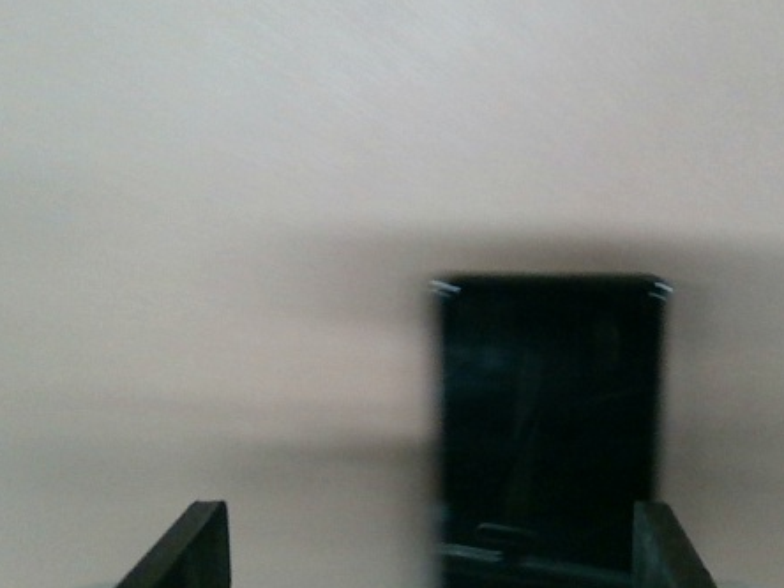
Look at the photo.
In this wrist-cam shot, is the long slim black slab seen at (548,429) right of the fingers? Yes.
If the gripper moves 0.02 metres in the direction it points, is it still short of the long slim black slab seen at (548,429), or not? Yes.
